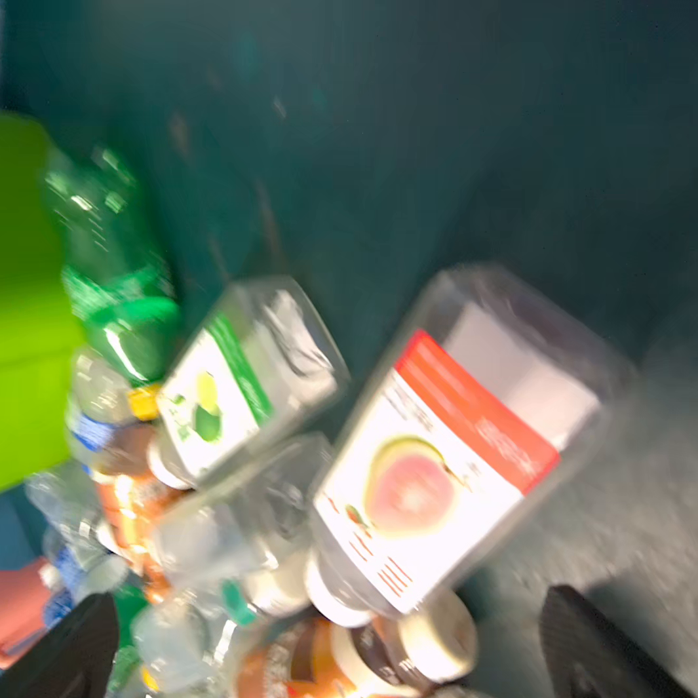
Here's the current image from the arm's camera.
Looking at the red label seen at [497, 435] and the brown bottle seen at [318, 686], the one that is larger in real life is the brown bottle.
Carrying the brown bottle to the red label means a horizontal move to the right in the frame.
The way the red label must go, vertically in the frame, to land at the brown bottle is down.
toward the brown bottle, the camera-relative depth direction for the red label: farther
